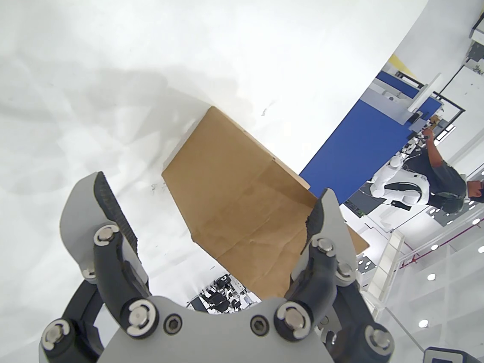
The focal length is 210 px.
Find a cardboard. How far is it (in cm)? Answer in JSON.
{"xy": [242, 204], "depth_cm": 14.4}
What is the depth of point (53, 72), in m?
0.093
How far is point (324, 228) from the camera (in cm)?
9.0
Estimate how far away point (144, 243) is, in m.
0.275
